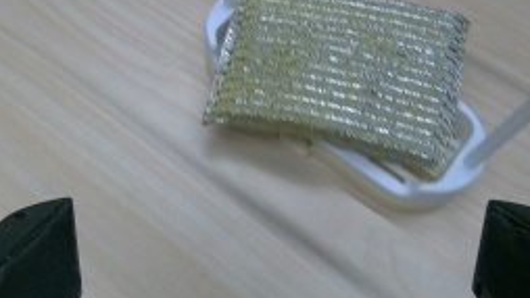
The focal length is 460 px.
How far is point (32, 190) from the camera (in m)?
0.236
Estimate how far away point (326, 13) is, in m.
0.241
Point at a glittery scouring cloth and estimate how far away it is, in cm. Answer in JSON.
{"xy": [341, 63], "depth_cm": 23.2}
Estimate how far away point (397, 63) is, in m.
0.233
